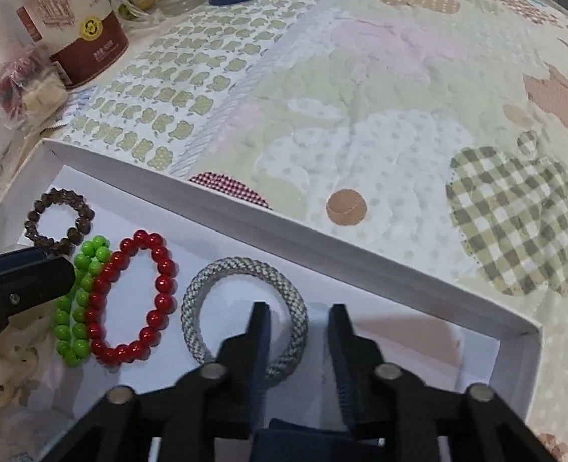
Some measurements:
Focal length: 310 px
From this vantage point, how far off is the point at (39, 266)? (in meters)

Maybe 0.105m.

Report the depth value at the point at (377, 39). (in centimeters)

The camera is 22.6cm from the point at (377, 39).

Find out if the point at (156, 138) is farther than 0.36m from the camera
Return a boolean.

false

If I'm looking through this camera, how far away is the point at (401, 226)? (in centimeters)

The camera is 14.8cm from the point at (401, 226).

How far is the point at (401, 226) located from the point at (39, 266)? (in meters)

It's about 0.175m.

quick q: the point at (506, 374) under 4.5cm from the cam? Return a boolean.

false

